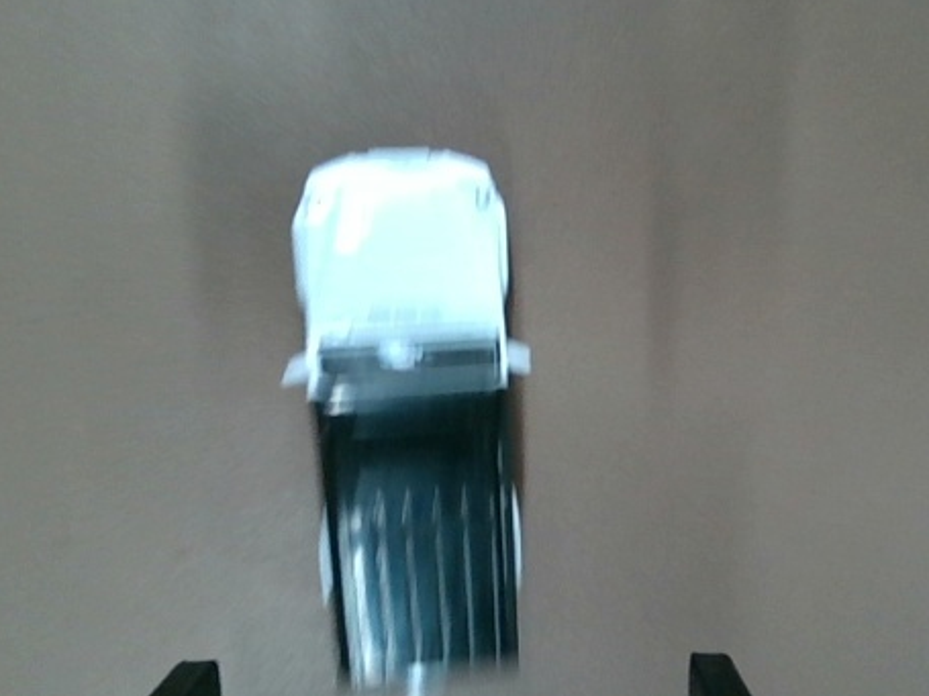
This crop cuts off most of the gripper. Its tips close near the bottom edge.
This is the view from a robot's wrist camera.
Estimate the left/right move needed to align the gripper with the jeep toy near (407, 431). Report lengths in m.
0.013 metres left

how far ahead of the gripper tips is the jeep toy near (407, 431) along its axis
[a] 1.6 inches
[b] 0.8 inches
b

